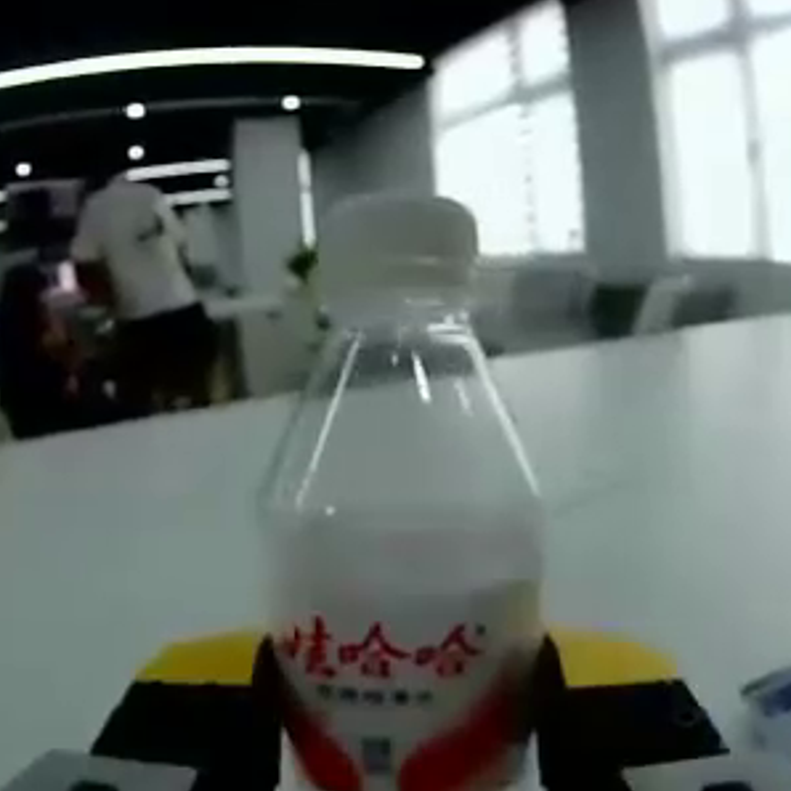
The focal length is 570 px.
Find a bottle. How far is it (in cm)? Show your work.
Pixel: (399, 503)
Edges: (274, 568), (542, 555)
Apparent size = √((542 − 274)² + (568 − 555)²) = 268 px
Real size ≈ 4.5 cm
Distance from the camera = focal length × real size ÷ apparent size = 570 × 4.5 ÷ 268 = 9.6 cm
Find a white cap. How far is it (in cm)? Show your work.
Pixel: (388, 237)
Edges: (319, 246), (475, 238)
Apparent size = √((475 − 319)² + (246 − 238)²) = 156 px
Real size ≈ 2.7 cm
Distance from the camera = focal length × real size ÷ apparent size = 570 × 2.7 ÷ 156 = 9.9 cm
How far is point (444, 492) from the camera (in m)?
0.09
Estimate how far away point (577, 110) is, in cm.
296.0
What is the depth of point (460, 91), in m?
3.95
